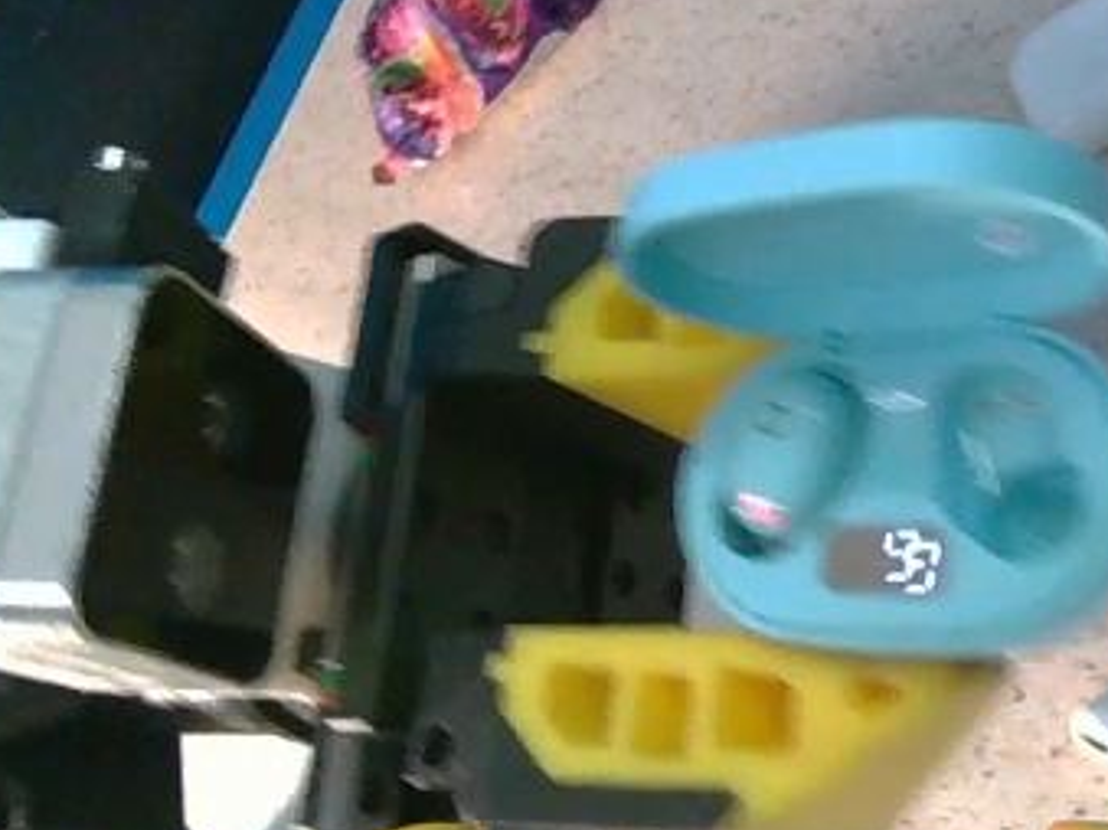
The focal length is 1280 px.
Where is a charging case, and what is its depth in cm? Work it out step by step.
Location: (903, 253)
Edge pixels: (846, 128), (951, 653)
Size in the image = sqrt((951 - 846)**2 + (653 - 128)**2) = 535 px
Physical size ~ 6.0 cm
Distance = focal length * physical size / size in the image = 1280 * 6.0 / 535 = 14.4 cm
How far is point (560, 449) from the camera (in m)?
0.212
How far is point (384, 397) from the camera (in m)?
0.198
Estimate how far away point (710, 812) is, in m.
0.155
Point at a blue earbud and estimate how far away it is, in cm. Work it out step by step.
Location: (786, 452)
Edge pixels: (723, 516), (852, 387)
Size in the image = sqrt((852 - 723)**2 + (516 - 387)**2) = 182 px
Physical size ~ 2.3 cm
Distance = focal length * physical size / size in the image = 1280 * 2.3 / 182 = 16.2 cm
